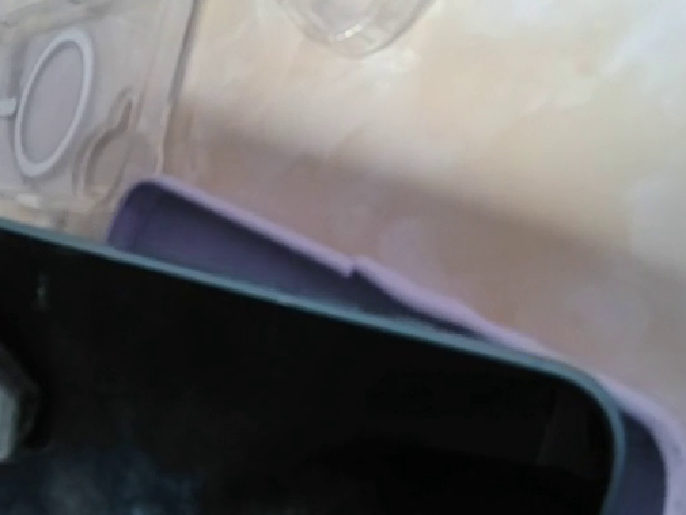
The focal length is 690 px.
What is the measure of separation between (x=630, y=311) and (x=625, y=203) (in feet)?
0.058

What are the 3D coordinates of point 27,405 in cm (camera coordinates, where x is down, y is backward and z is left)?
(2.7, -12.0, 5.9)

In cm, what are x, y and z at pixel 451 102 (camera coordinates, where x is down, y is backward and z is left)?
(-3.0, -13.3, -2.1)

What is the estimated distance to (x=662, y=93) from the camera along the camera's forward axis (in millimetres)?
108

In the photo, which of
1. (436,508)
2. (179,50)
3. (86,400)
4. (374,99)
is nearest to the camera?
(436,508)

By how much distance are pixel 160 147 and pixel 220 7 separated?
4.2cm

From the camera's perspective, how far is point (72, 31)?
237 mm

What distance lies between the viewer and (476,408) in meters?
0.098

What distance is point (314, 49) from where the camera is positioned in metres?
0.158

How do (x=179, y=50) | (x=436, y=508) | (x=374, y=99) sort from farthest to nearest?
(x=179, y=50)
(x=374, y=99)
(x=436, y=508)

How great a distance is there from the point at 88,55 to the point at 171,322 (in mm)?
150

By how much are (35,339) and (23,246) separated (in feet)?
0.059

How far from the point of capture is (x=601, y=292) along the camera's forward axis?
0.359 ft

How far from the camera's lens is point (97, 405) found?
119 millimetres

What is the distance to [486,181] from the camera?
12.6 centimetres

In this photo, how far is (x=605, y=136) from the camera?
0.113 meters

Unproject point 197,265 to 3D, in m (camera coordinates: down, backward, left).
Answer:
(0.002, -0.166, 0.035)

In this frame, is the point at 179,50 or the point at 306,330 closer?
the point at 306,330

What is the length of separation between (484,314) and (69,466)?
8.2 centimetres

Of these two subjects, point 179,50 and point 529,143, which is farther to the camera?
point 179,50

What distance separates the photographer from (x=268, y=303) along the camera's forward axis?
0.355 ft

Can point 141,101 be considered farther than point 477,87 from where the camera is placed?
Yes

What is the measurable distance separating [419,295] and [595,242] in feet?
0.115
